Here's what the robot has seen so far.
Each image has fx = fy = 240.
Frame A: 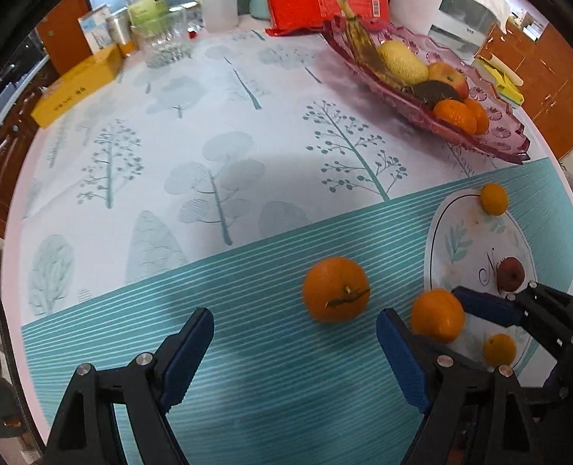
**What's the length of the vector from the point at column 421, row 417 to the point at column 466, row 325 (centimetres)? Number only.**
8.6

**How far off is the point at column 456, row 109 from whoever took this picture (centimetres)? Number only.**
14.6

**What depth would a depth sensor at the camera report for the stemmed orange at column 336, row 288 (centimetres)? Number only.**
12.2

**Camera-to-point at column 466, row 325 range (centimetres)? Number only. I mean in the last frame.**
14.6

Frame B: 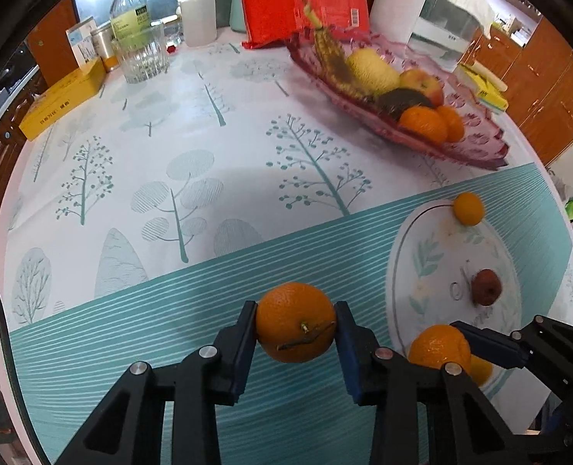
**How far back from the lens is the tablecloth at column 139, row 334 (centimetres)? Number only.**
13.4

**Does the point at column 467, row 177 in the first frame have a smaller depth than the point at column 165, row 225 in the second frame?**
No

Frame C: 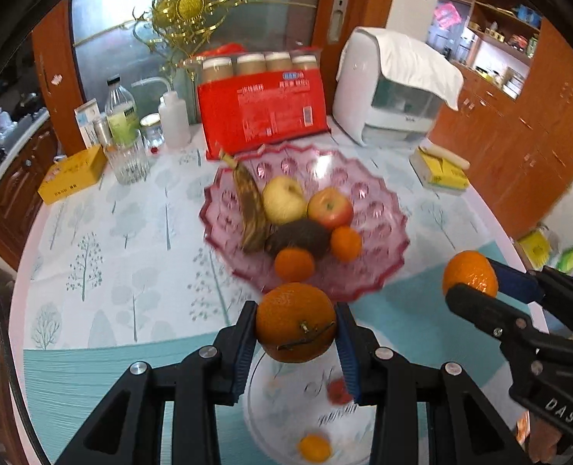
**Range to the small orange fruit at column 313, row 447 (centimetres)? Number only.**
16.5

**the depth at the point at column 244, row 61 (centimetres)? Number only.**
36.5

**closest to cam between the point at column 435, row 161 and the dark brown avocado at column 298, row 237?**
dark brown avocado at column 298, row 237

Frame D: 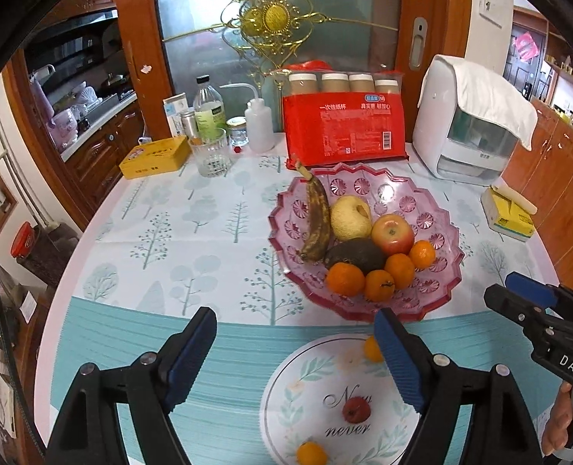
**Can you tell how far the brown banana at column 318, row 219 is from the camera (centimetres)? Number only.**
33.4

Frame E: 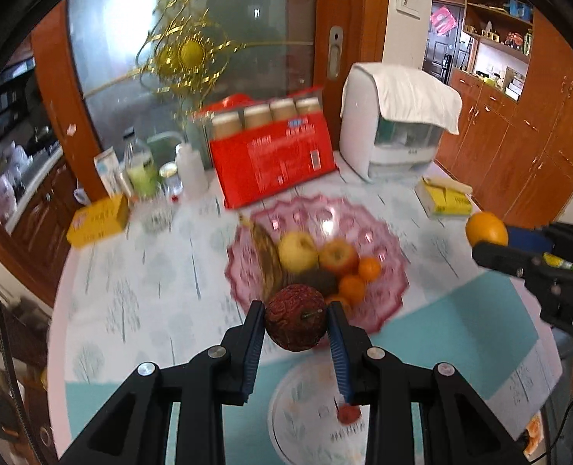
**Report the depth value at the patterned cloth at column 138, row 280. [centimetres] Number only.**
39.5

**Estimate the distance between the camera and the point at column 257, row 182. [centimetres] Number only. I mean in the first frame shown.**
18.1

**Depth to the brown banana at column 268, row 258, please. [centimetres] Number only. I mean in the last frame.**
36.6

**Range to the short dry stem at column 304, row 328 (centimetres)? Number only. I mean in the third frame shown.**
9.3

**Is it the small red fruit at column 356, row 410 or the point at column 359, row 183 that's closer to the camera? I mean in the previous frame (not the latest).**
small red fruit at column 356, row 410

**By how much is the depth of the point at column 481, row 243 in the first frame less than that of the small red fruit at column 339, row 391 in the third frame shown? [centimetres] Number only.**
3.2

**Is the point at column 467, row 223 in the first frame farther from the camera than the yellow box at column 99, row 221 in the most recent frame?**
No

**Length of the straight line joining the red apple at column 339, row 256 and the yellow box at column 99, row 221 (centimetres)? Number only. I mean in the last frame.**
54.9

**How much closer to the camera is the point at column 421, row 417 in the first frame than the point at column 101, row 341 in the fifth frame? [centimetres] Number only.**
18.5

